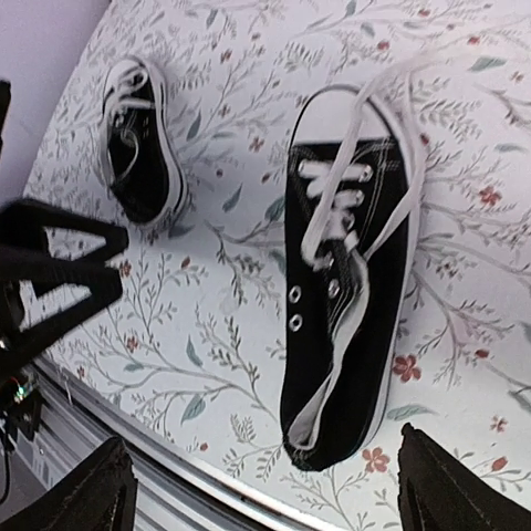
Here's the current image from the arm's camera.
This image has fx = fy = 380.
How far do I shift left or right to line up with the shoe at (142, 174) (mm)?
Left 103 mm.
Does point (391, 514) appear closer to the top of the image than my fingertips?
No.
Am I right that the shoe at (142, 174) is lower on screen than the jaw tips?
No.
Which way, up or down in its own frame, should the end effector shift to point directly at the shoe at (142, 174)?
Up.
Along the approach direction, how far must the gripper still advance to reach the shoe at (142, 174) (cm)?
Approx. 25 cm.
